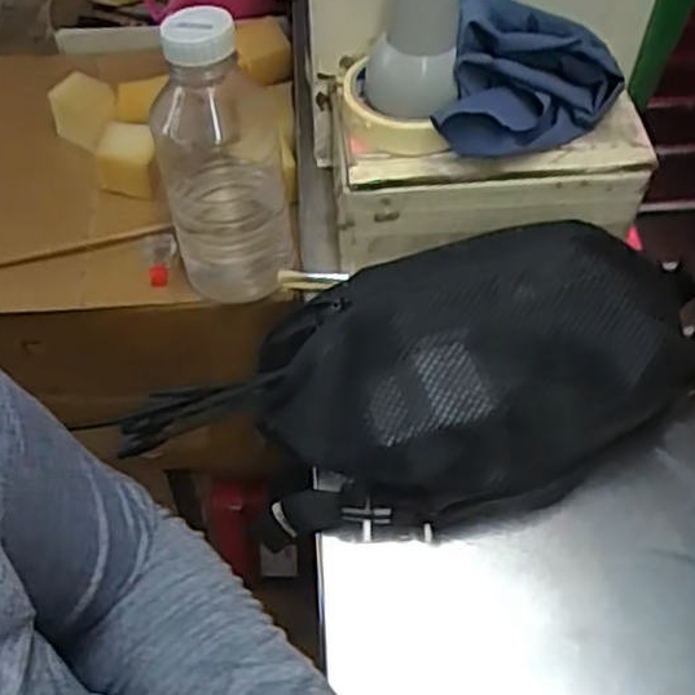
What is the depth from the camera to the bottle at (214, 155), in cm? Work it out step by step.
Edges: (189, 6), (249, 302)
Real size parallel to the image plane ≈ 22.5 cm
Apparent size = sqrt((249 - 189)^2 + (302 - 6)^2) = 302 px
Focal length ≈ 850 px
Distance = focal length * real size / apparent size = 850 * 22.5 / 302 = 63.3 cm
